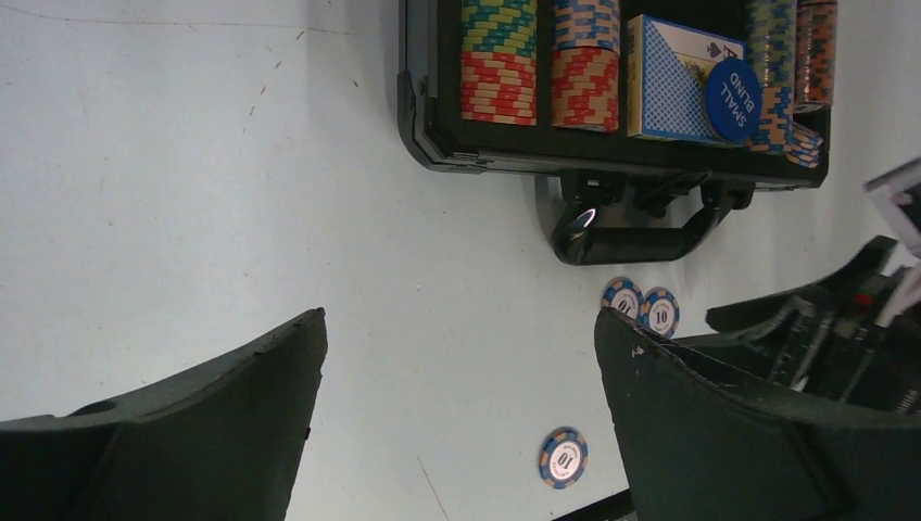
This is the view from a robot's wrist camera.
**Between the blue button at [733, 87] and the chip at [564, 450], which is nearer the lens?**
blue button

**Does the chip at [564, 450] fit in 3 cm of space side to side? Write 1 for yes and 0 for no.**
0

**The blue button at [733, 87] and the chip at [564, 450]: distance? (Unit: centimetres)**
25.5

